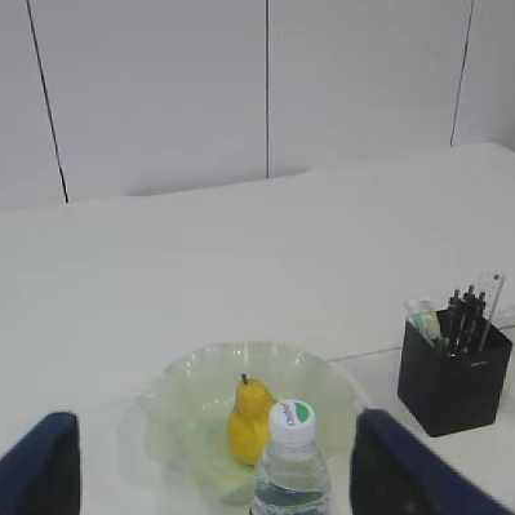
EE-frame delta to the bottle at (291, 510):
Right by 5.8 centimeters, down by 23.8 centimeters, forward by 26.6 centimeters
